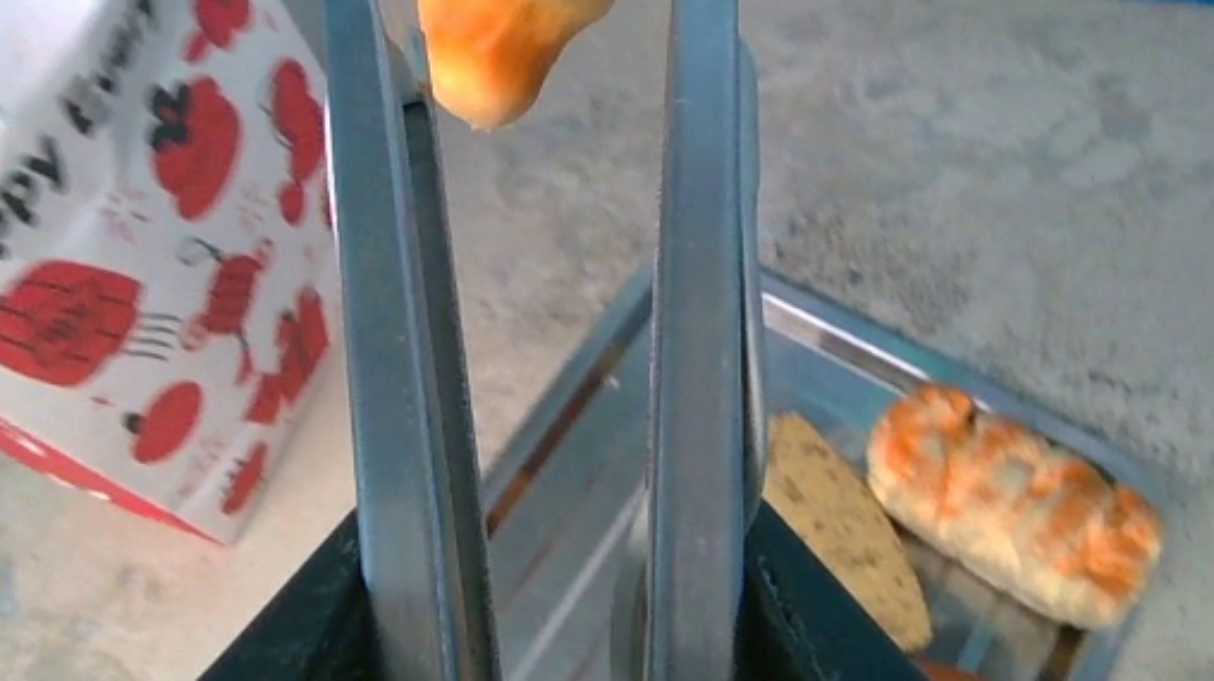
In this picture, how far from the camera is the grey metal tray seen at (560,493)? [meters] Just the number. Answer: 0.450
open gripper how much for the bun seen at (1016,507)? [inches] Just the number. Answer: 2.4
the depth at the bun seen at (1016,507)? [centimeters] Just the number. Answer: 36.2
